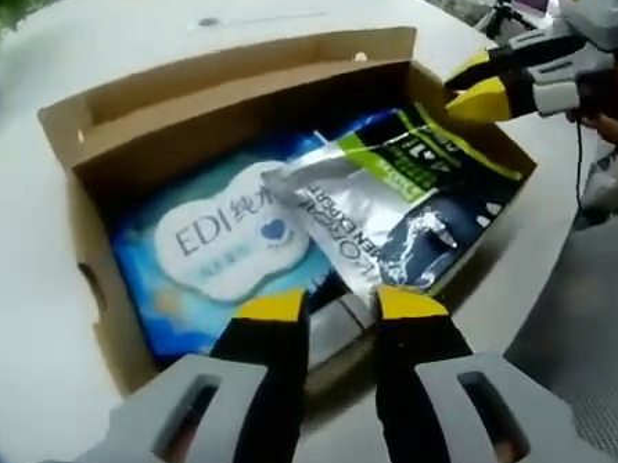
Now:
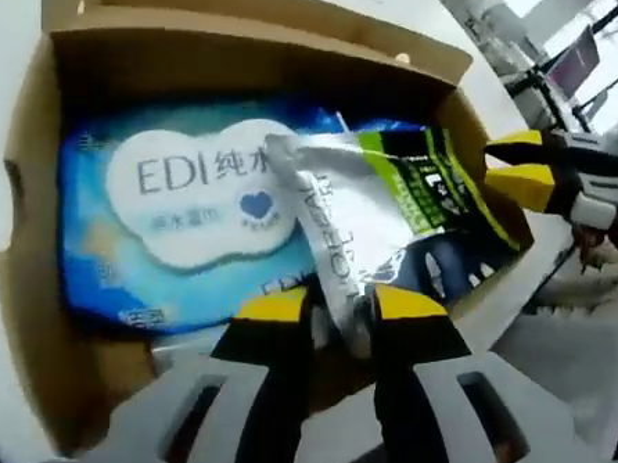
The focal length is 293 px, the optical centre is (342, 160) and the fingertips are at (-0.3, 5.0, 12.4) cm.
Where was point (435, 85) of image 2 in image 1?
[393, 68]
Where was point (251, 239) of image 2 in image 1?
[279, 257]
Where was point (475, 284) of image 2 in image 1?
[486, 224]
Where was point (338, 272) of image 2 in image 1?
[349, 255]
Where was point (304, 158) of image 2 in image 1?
[298, 179]
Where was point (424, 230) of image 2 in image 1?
[418, 196]
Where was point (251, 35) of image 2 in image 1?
[224, 103]
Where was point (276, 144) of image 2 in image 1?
[272, 178]
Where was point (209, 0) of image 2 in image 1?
[180, 85]
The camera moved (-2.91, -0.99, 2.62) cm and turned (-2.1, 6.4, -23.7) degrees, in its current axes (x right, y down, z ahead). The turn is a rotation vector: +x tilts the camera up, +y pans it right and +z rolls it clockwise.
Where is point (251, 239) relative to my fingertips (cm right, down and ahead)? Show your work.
Same point in image 1: (279, 257)
Lens distortion: small
With the camera's turn undone = (279, 257) rotated by (2.1, -6.4, 23.7) degrees = (213, 208)
Parallax in x = 213 − 251 = -38 px
Pixels from centre = 213 − 342 = -129 px
Depth = (focal length × move right − pixels from centre × move ahead) ÷ parallax = (293 × (-2.91) − (-129) × 2.62) ÷ (-38) = (-852.63 − (-337.98)) ÷ (-38) = -514.65 ÷ (-38) = 13.5 cm
Right of the camera ≈ -4.5 cm
Down from the camera ≈ 3.9 cm
From the fingertips = (right, down, depth) − fingertips = (-4.5, 3.9, 13.5) − (-0.3, 5.0, 12.4) = (-4.2, -1.1, 1.1) cm
Between the fingers? maybe
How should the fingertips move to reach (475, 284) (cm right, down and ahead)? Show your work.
Same point in image 1: (486, 224)
Lens distortion: too large to triangulate
Estimated depth ≈ 15.1 cm
Right of the camera ≈ 8.0 cm
Down from the camera ≈ 7.5 cm
From the fingertips = (right, down, depth) − fingertips = (8.0, 7.5, 15.1) − (-0.3, 5.0, 12.4) = (8.3, 2.5, 2.7) cm
Between the fingers? no
